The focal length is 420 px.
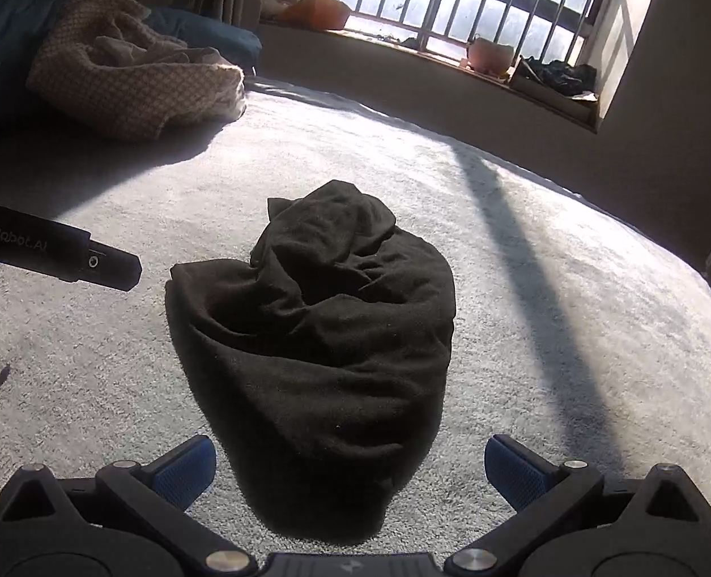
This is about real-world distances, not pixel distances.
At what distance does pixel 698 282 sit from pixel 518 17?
1.726m

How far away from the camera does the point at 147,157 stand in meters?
0.488

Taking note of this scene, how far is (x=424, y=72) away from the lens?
142.3cm

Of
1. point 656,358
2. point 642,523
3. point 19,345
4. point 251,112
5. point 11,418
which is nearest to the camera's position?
point 642,523

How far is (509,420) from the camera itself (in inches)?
10.30

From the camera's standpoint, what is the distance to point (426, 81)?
1434 millimetres

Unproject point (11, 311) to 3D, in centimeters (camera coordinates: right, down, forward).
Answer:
(-25.0, 0.8, 23.3)

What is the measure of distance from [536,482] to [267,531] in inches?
5.29

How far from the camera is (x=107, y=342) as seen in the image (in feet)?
0.778

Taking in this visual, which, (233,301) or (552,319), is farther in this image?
(552,319)

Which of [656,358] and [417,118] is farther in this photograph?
[417,118]

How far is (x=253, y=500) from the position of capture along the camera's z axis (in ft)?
0.592

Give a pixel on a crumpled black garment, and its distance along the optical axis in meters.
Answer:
(320, 335), 0.241 meters

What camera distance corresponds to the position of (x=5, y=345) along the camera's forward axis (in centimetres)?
21.1

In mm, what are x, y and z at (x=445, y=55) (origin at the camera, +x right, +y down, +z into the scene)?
(450, -1205, 1903)

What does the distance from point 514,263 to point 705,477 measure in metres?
0.307

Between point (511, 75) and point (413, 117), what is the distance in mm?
440

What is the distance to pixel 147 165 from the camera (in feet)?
1.521
